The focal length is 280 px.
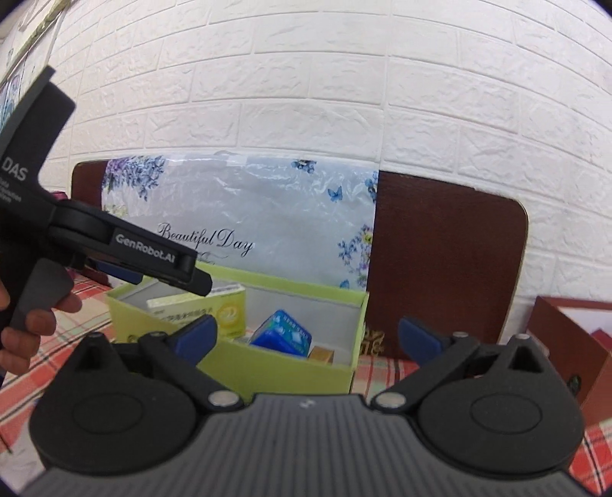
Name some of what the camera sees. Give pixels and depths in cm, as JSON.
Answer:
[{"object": "white brick wall", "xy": [344, 96], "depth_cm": 33.4}, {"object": "dark brown board", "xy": [444, 268], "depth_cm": 32.5}]

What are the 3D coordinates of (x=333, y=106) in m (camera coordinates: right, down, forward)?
(0.035, -0.188, 0.341)

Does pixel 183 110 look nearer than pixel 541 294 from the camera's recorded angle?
No

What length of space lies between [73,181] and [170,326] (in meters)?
0.521

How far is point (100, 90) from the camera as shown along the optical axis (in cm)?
42.4

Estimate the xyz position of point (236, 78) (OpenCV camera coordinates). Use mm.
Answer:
(-105, -254, 361)

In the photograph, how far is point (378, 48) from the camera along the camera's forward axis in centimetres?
30.8

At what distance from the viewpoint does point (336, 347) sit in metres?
0.367

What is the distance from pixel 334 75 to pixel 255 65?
119mm

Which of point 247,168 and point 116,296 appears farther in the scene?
point 247,168

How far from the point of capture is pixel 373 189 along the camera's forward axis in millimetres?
327

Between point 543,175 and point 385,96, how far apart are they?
251mm

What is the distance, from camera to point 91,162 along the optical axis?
1.465ft

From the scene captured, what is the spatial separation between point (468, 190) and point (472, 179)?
0.029m

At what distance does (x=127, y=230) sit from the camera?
11.9 cm

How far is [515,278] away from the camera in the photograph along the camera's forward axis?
30.2cm

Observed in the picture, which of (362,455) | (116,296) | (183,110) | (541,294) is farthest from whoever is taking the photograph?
(183,110)

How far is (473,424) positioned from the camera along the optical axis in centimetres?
4.2
